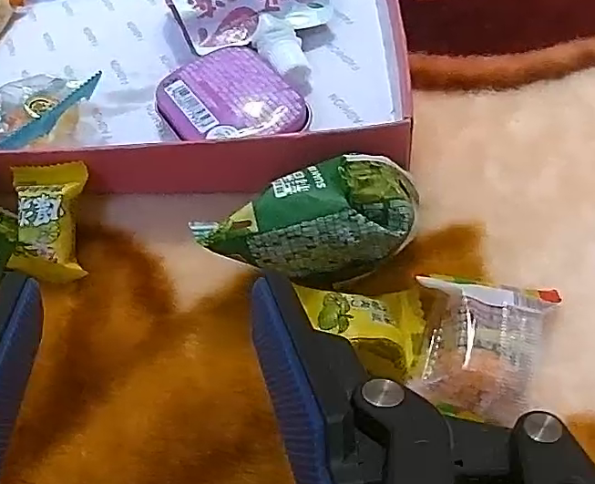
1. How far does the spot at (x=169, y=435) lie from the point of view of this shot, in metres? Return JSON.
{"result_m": 0.156}
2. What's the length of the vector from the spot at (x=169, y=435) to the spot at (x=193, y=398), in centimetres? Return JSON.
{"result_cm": 1.3}
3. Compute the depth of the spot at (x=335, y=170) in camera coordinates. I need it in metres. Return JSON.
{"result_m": 0.161}
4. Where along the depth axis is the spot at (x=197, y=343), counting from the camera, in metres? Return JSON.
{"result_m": 0.173}
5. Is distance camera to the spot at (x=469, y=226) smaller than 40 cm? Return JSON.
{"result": true}
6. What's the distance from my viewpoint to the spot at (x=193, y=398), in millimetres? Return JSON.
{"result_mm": 162}
